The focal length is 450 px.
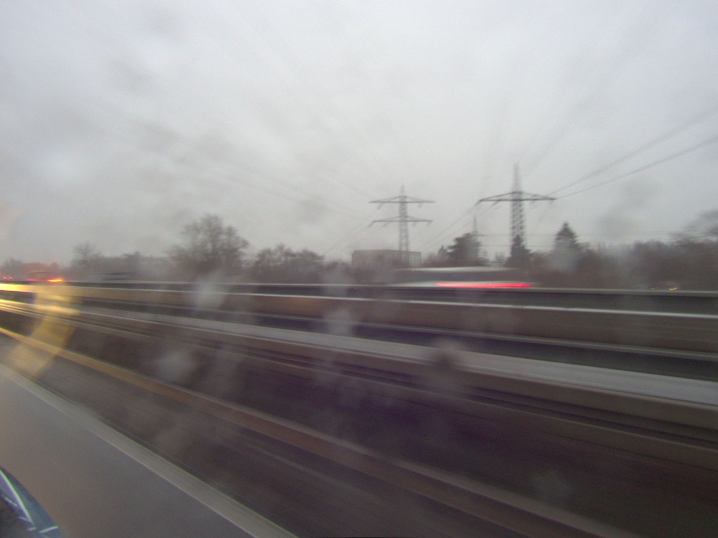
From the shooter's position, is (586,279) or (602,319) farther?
(586,279)

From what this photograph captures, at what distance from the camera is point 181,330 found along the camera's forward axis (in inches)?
429

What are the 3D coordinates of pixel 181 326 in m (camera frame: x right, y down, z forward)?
(-4.65, 1.46, 11.79)

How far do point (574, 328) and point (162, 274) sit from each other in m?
48.3

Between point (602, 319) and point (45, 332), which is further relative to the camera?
point (45, 332)

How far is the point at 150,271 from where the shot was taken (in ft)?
159

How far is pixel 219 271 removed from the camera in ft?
129

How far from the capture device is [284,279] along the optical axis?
107 ft

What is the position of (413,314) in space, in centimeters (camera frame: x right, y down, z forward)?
(43, 34, 348)

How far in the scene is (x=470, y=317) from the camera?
10.4 ft

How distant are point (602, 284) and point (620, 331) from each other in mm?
1399

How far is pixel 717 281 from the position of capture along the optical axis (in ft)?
10.6

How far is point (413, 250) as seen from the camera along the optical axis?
15.5 feet

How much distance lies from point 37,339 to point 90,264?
63186mm

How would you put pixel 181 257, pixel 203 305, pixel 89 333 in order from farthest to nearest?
pixel 181 257
pixel 89 333
pixel 203 305

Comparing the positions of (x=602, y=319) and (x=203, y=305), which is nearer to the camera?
(x=602, y=319)

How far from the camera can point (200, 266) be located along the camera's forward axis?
4277 cm

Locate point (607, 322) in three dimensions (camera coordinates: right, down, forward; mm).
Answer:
(1442, 299, 2567)

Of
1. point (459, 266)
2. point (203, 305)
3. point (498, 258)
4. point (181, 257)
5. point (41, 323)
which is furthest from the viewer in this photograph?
point (181, 257)

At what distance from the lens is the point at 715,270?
3.17 m

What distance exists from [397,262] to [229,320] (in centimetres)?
368

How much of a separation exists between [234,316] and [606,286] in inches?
227

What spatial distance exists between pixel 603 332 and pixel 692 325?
42 cm
